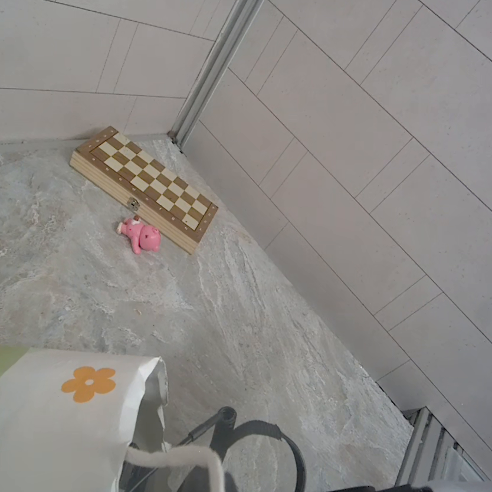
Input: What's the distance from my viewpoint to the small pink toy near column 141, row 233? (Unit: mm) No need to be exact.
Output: 602 mm
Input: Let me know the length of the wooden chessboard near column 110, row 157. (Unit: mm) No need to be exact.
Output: 241 mm
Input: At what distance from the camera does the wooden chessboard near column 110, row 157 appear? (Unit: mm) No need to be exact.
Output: 662 mm
